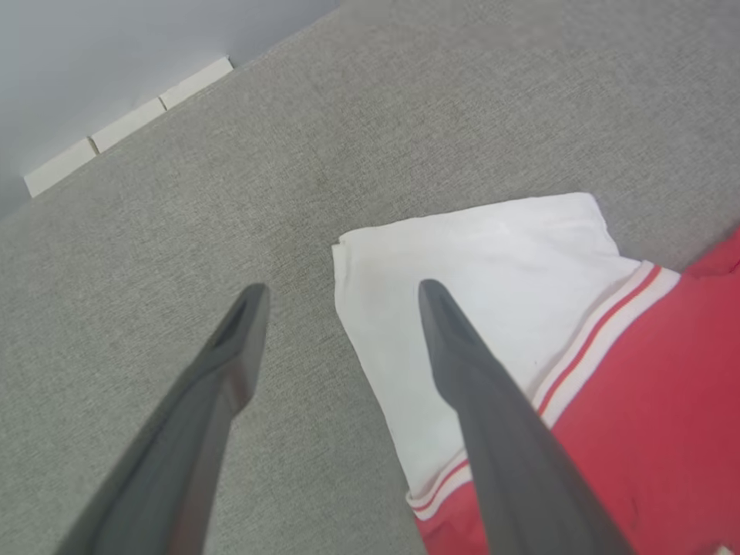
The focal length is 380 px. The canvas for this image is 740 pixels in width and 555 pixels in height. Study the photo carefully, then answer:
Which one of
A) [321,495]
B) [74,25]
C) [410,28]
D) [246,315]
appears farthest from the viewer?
[74,25]

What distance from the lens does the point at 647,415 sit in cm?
18.9

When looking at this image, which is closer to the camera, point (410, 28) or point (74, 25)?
point (410, 28)

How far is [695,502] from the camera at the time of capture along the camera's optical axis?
7.43 inches

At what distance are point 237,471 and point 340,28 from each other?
25.1cm

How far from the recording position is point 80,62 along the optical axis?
0.298 metres

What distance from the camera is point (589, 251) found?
19.3 centimetres

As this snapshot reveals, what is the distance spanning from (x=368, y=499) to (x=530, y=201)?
17.3 cm

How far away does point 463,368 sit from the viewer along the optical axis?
0.256 feet

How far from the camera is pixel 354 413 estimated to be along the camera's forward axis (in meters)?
0.190

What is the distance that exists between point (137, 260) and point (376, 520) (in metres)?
0.186

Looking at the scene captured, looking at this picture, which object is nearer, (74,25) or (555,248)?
(555,248)

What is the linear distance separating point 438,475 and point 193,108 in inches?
9.61

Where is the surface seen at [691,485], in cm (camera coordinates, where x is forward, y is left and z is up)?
(18.9, -16.6, -10.7)

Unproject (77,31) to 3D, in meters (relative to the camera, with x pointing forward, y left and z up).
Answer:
(0.273, 0.231, 0.194)

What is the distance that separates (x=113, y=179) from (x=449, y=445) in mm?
237

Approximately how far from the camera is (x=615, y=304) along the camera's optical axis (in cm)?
19.1

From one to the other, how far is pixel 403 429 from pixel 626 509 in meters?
0.119

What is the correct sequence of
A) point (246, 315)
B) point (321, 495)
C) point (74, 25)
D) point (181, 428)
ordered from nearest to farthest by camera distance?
point (181, 428) < point (246, 315) < point (321, 495) < point (74, 25)

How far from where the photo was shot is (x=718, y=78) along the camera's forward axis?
20.1 cm

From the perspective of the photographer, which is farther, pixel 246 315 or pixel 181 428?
pixel 246 315

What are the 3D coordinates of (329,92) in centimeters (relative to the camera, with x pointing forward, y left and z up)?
(21.0, 2.3, 10.7)

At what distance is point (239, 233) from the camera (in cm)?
20.1
